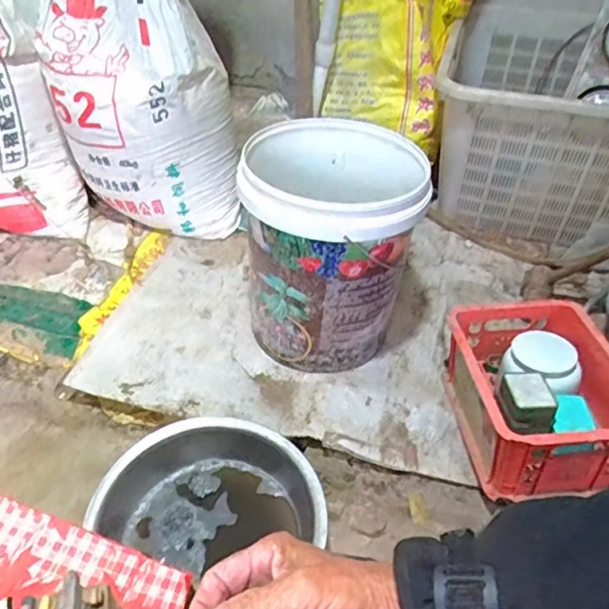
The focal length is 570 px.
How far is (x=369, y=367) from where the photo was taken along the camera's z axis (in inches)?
41.99

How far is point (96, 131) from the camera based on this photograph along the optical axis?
1193 millimetres

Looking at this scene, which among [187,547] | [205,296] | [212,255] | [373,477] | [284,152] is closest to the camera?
[187,547]

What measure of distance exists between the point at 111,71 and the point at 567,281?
105.3cm

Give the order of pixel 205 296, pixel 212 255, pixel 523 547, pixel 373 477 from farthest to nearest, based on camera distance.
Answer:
pixel 212 255, pixel 205 296, pixel 373 477, pixel 523 547

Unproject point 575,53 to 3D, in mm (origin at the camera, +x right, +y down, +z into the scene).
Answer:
(706, -655, 1478)

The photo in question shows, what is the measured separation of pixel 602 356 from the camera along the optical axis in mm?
916

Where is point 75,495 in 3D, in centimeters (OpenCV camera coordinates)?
(-37.6, 31.4, 93.2)

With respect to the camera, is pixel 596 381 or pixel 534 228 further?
pixel 534 228

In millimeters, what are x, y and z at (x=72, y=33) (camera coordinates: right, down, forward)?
(-464, -544, 1138)

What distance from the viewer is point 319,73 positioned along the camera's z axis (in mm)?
1371

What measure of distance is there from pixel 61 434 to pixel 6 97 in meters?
0.712

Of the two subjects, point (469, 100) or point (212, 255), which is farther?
point (212, 255)

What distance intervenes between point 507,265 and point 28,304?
41.13 inches

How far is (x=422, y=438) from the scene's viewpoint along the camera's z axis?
3.121 feet

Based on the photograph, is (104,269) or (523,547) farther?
(104,269)

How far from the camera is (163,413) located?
0.969 metres

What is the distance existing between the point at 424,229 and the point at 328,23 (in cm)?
52.7

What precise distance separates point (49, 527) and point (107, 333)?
0.567 metres

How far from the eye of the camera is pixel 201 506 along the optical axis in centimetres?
87.2

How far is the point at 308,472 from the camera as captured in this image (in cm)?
83.3

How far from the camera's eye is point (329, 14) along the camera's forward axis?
130.1 cm

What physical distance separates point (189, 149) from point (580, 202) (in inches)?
34.73
